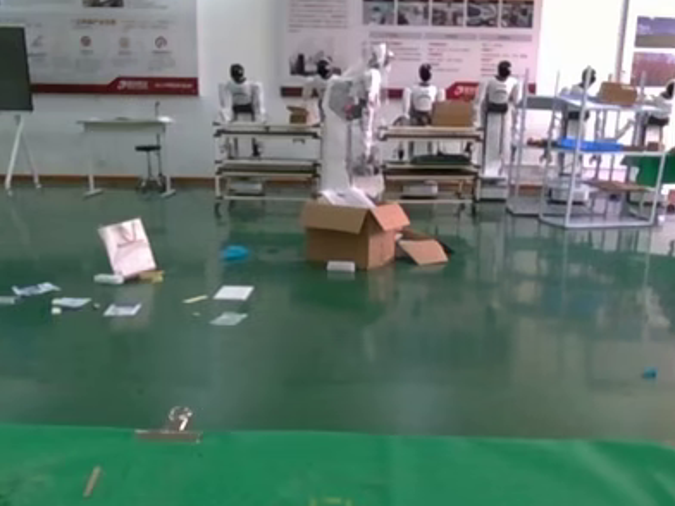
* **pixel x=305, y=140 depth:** 666.0 centimetres
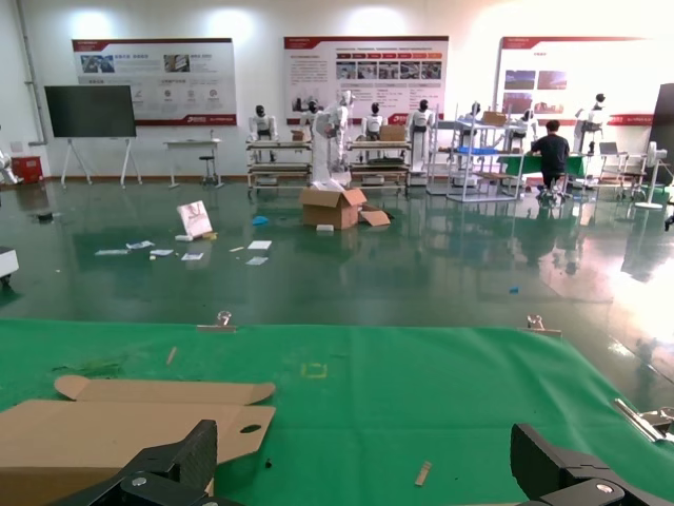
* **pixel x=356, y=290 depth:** 316.6 centimetres
